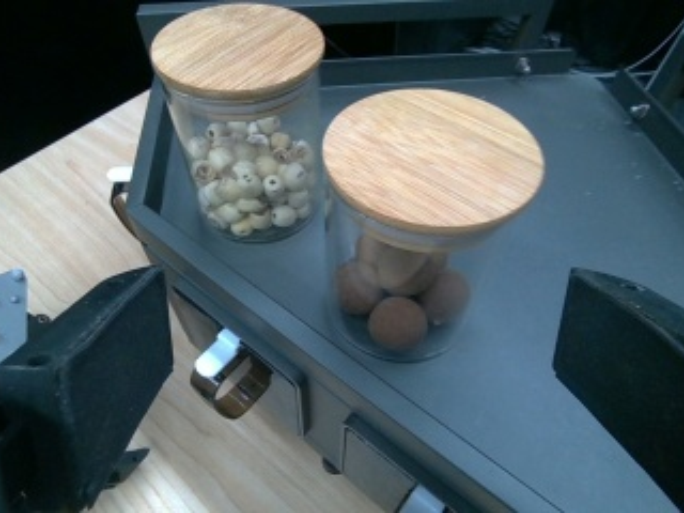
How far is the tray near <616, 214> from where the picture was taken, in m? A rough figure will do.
0.25 m
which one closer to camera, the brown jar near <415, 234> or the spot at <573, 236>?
The brown jar near <415, 234>
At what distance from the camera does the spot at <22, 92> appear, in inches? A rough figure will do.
31 in
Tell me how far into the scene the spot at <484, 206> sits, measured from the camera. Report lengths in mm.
129 mm
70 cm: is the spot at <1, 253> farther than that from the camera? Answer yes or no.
No
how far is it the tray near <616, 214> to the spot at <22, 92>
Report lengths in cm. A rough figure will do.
93 cm
